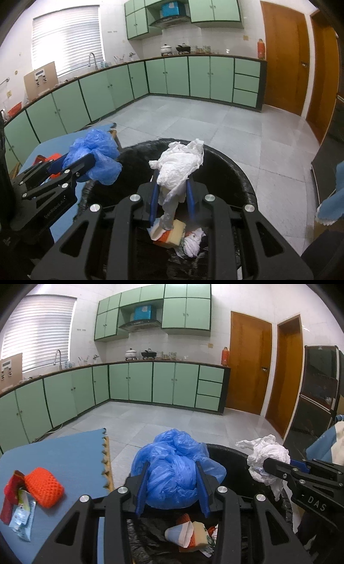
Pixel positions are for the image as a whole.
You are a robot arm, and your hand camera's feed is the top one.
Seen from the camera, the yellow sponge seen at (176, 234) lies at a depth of 32.4 cm.
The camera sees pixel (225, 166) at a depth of 26.1 cm.
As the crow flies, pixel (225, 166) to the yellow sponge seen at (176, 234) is 25.9 cm.
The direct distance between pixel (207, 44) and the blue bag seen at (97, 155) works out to 250.1 cm.
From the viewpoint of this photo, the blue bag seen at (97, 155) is 13.9 cm away.
